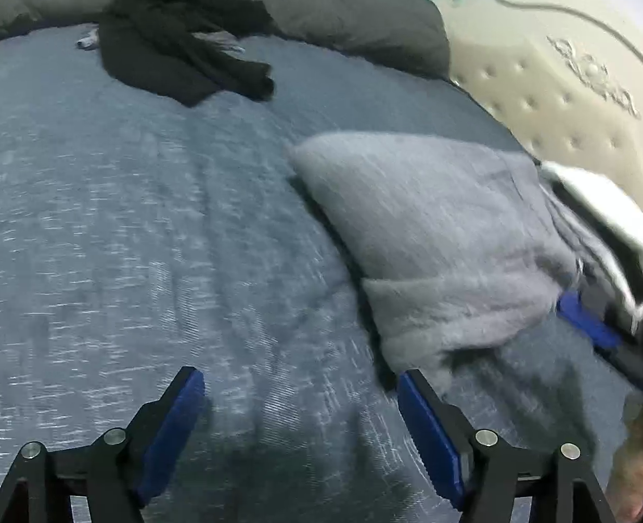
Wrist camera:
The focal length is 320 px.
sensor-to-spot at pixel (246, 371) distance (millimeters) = 164
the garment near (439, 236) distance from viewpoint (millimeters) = 184
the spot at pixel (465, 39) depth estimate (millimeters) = 896
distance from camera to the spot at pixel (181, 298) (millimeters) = 172
